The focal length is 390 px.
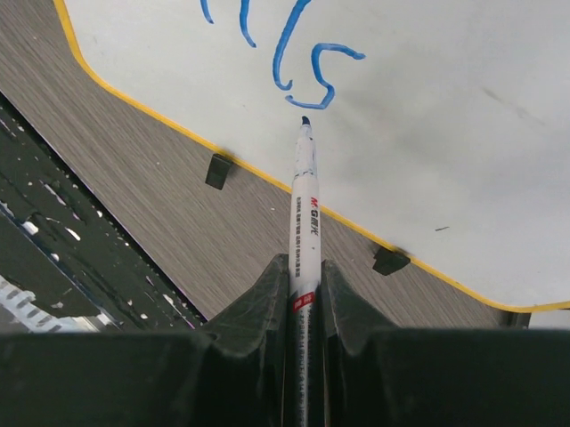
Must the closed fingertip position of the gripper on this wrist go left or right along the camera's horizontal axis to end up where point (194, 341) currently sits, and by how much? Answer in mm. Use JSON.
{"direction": "left", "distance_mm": 17}

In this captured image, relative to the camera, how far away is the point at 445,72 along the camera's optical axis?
0.457ft

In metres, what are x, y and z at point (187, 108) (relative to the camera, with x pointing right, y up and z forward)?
(-0.060, 0.065, 0.244)

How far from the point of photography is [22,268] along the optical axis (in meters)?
0.33

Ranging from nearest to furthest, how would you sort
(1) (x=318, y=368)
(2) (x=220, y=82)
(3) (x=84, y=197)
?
(1) (x=318, y=368), (2) (x=220, y=82), (3) (x=84, y=197)

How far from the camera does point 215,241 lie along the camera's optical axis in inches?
12.34

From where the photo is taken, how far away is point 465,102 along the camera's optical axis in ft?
0.48

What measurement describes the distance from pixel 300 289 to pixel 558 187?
128 millimetres

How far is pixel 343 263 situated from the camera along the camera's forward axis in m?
0.31

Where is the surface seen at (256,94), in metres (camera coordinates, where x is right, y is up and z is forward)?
(-0.014, 0.062, 0.202)

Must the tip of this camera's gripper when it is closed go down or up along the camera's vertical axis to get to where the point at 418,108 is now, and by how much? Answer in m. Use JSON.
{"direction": "up", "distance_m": 0.065}

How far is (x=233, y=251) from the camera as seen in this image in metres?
0.32

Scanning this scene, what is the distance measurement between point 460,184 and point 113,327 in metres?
0.30

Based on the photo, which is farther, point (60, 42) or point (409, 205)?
point (60, 42)

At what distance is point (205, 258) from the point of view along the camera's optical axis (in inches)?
12.55

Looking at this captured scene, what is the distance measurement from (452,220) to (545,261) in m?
0.06

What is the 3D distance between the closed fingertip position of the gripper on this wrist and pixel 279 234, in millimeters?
159

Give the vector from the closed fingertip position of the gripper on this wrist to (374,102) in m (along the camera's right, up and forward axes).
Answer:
(0.032, 0.069, 0.020)

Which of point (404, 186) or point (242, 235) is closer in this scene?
point (404, 186)

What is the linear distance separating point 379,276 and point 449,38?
21.7 cm

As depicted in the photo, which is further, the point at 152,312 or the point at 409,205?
the point at 152,312

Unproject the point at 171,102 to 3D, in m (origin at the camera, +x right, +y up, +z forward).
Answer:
(-0.071, 0.069, 0.247)

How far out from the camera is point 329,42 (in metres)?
0.15

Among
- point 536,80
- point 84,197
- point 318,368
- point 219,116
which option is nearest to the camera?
point 318,368

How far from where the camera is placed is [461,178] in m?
0.18

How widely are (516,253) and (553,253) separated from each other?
0.02m

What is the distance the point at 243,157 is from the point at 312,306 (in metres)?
0.17
